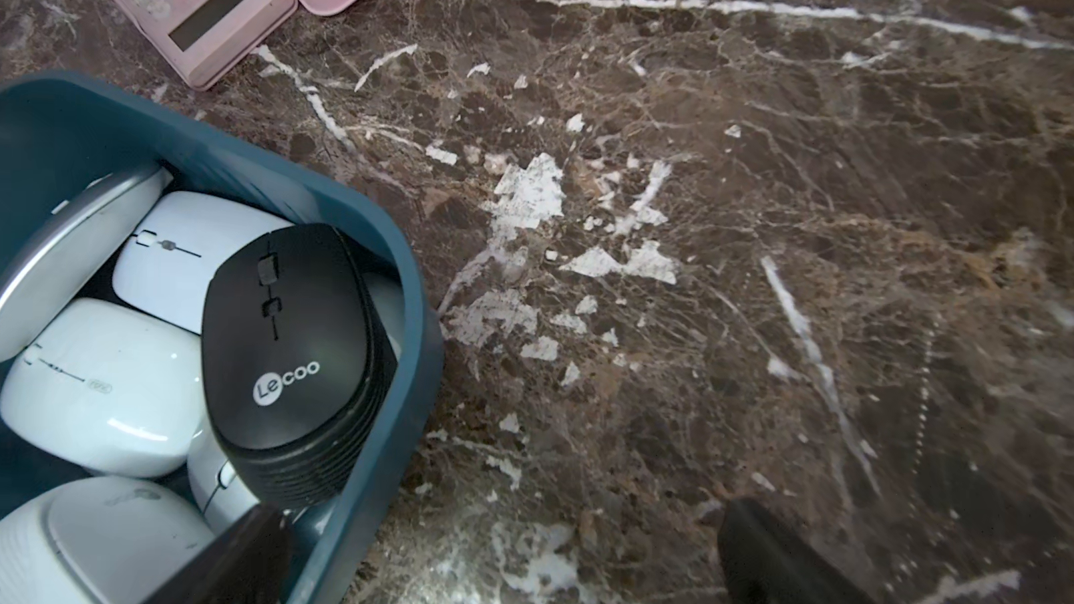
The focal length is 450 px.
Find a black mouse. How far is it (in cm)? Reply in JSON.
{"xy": [296, 350], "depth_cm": 14.5}
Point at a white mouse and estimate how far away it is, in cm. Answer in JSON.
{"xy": [104, 392], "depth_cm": 18.1}
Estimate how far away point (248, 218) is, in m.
0.20
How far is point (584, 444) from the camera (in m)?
0.17
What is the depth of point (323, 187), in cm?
15.1
